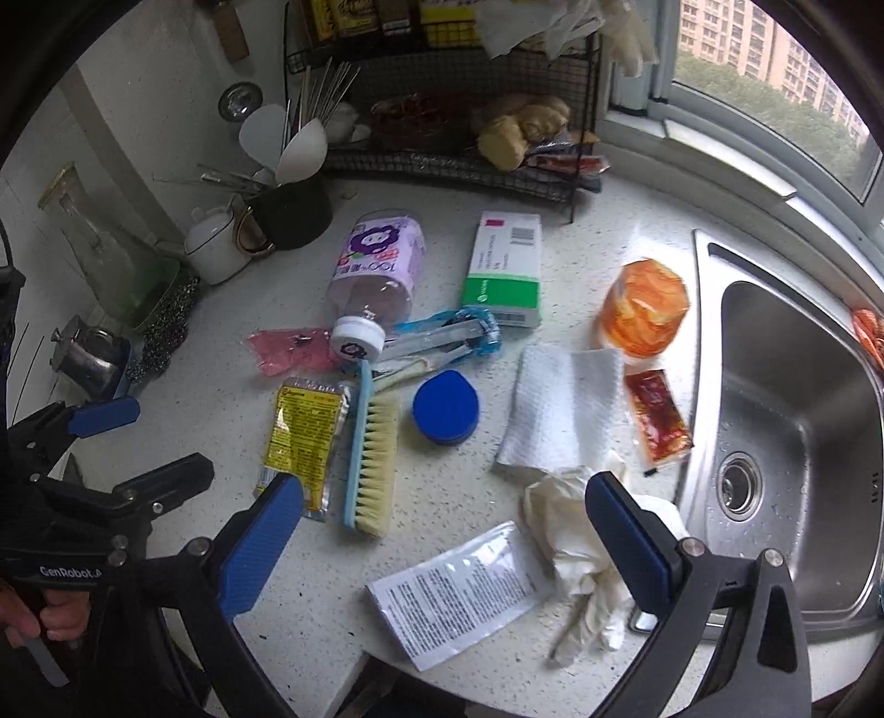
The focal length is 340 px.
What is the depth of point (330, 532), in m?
0.199
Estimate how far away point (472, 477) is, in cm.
20.6
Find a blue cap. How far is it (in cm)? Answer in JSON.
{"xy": [446, 402], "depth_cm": 20.9}
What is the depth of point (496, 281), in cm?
24.0
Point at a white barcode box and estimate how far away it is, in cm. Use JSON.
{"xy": [501, 283], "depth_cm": 23.9}
